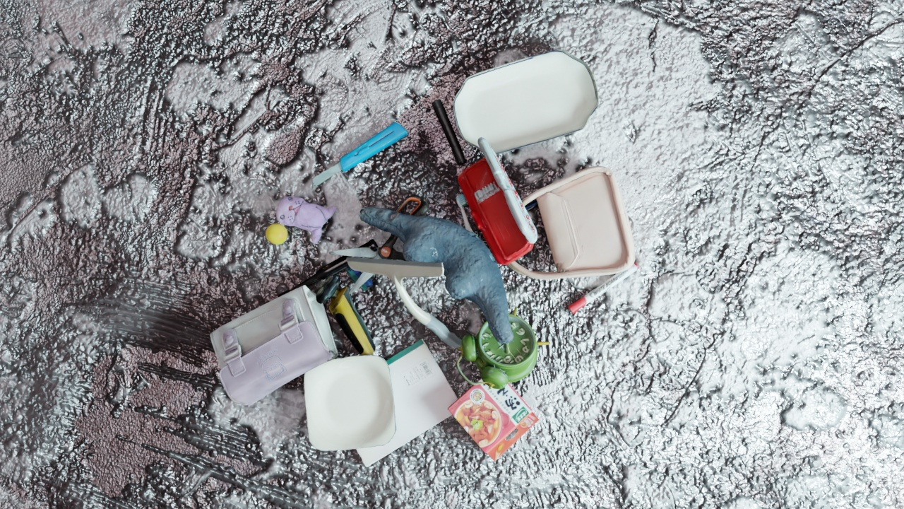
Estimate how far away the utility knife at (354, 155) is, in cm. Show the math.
Opposite edges: (312, 183), (403, 127)
Physical size across the view ≈ 20.5 cm
Size in the image = √((403 - 312)² + (183 - 127)²) = 107 px
Focal length ≈ 650 px
Depth = focal length · physical size / size in the image = 650 · 20.5 / 107 = 124.5 cm
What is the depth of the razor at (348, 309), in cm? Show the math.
Opposite edges: (323, 282), (374, 349)
Physical size across the view ≈ 15.6 cm
Size in the image = √((374 - 323)² + (349 - 282)²) = 84 px
Depth = focal length · physical size / size in the image = 650 · 15.6 / 84 = 120.7 cm
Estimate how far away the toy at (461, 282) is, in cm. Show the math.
Opposite edges: (363, 208), (513, 339)
Physical size across the view ≈ 34.7 cm
Size in the image = √((513 - 363)² + (339 - 208)²) = 199 px
Depth = focal length · physical size / size in the image = 650 · 34.7 / 199 = 113.3 cm
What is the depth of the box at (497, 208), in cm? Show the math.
Opposite edges: (478, 139), (534, 243)
Physical size across the view ≈ 20.6 cm
Size in the image = √((534 - 478)² + (243 - 139)²) = 118 px
Depth = focal length · physical size / size in the image = 650 · 20.6 / 118 = 113.5 cm
